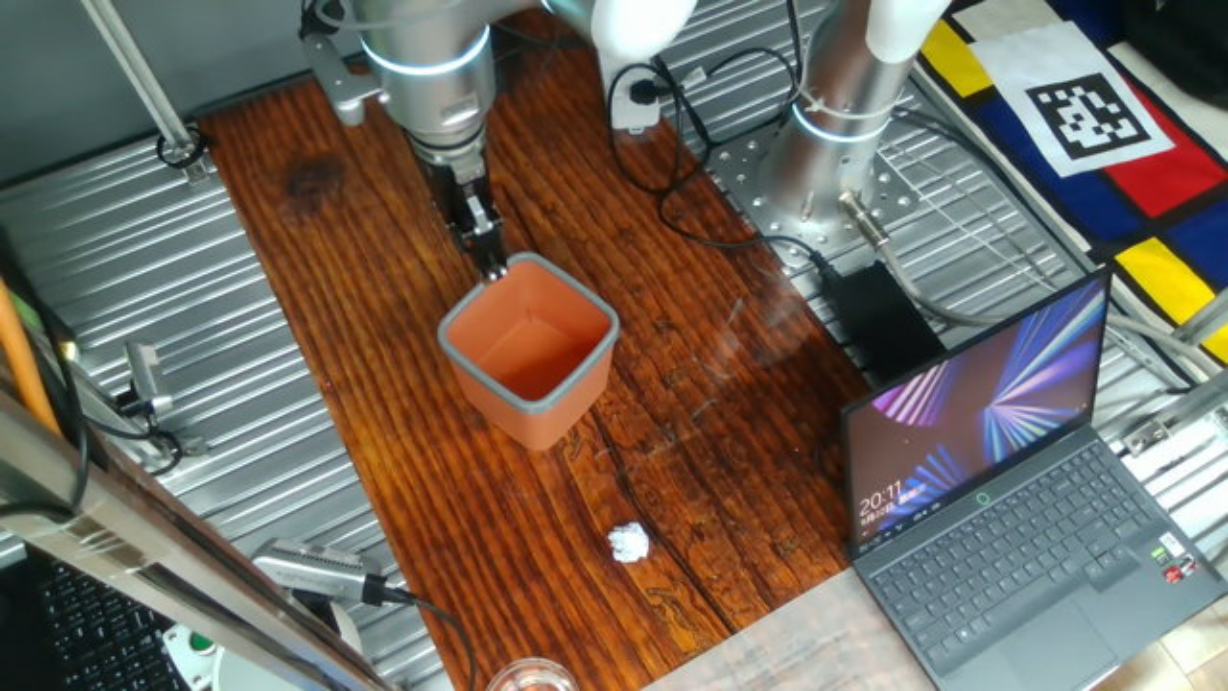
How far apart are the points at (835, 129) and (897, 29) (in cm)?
16.8
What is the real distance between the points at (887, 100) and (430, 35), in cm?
59.9
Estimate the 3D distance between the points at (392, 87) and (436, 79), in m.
0.041
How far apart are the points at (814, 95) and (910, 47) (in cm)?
12.3
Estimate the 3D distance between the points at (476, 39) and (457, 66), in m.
0.025
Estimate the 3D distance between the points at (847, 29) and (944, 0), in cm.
10.0
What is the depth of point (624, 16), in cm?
61.3
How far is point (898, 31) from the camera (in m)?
0.920
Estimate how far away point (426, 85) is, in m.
0.691
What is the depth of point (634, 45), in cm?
63.9
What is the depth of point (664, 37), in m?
0.657
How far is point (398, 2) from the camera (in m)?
0.618
